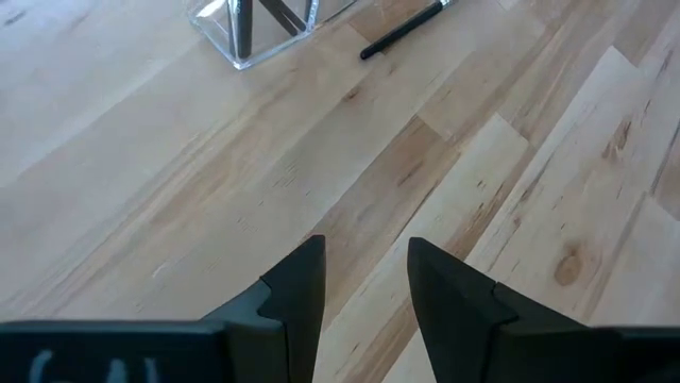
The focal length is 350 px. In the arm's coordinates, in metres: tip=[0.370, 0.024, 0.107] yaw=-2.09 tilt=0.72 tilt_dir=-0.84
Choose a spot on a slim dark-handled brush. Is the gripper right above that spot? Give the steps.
Slim dark-handled brush: pixel (405, 30)
Where the gripper would land: (315, 280)
Error right in the image ≈ 0.059 m
Error up in the image ≈ 0.180 m
Image right, in the arm's axes = (cos(yaw), sin(yaw)) = (cos(-2.09), sin(-2.09)) = (-0.496, -0.868)
Image up, in the arm's axes = (-sin(yaw), cos(yaw)) = (0.868, -0.496)
Move = error right × image right + error up × image up = 0.059 × (-0.496, -0.868) + 0.180 × (0.868, -0.496) = (0.127, -0.140) m
Target = tip + move = (0.370, 0.024) + (0.127, -0.140) = (0.497, -0.116) m
Distance to move = √(0.127² + (-0.140)²) = 0.189 m
Lined up (within 0.02 m)? 0.189 ≥ 0.02, so no
